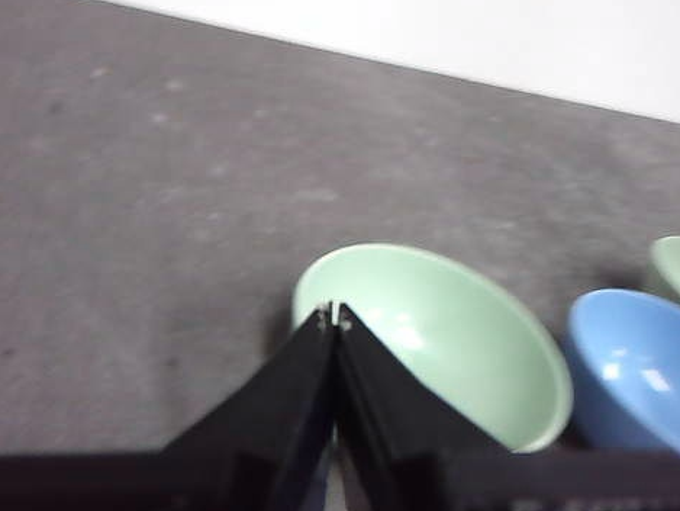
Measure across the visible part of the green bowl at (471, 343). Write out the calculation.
Physical size ~ 13.8 cm
Edges: (319, 260), (570, 404)
Size in the image = sqrt((570 - 319)**2 + (404 - 260)**2) = 289 px
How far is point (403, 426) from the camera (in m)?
0.084
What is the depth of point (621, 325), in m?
0.418
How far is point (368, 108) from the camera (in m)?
0.706
